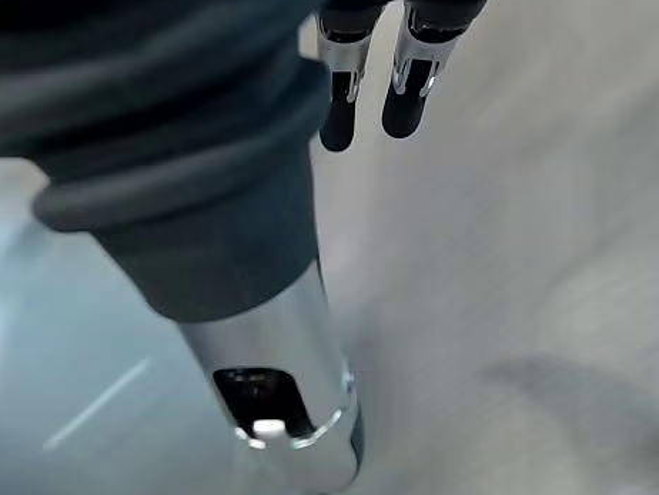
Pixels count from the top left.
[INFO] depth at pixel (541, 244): 42.2 cm
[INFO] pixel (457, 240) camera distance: 45.1 cm
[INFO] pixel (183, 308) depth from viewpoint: 6.8 cm
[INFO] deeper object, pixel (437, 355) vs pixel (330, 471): Pixel (437, 355)
